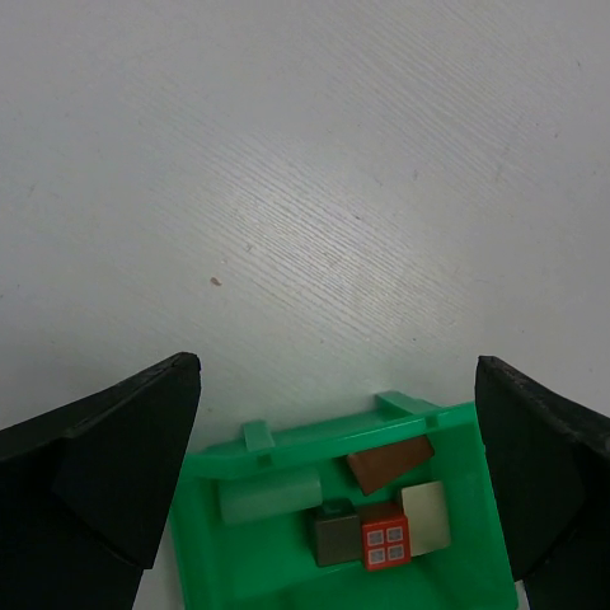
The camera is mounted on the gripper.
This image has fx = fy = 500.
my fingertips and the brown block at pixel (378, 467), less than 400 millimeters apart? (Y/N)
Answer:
Y
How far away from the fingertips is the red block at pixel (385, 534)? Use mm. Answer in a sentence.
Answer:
It's 199 millimeters.
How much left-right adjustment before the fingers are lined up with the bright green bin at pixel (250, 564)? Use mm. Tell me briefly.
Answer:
59 millimeters to the left, approximately.
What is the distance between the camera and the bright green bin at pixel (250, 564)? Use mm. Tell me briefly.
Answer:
Roughly 315 millimeters.
